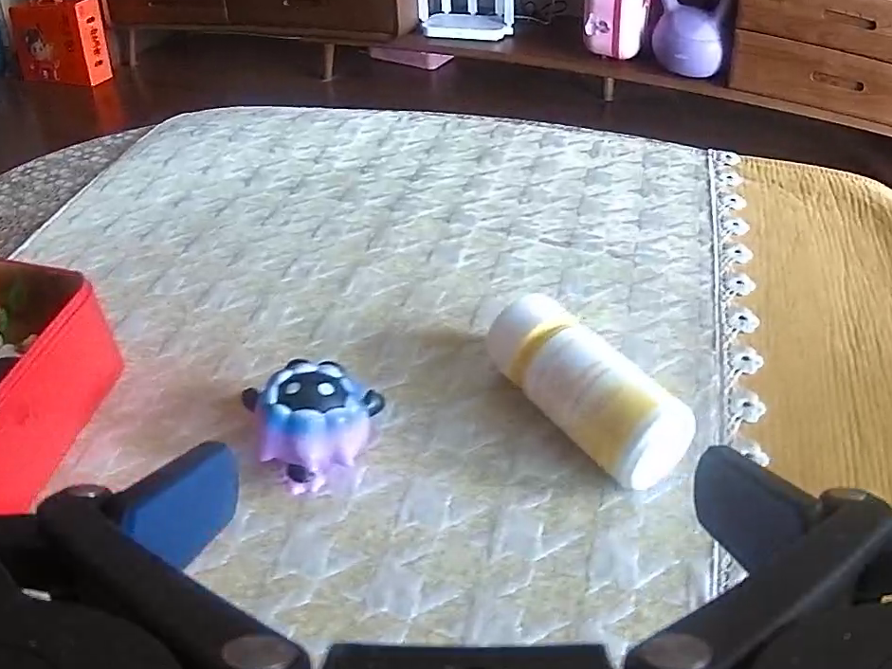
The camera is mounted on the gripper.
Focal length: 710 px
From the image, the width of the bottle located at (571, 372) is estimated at 43 mm.
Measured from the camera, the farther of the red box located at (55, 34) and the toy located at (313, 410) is the red box.
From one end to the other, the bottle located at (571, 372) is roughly 111 mm.
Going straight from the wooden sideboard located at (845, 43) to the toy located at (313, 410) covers 1450 mm.
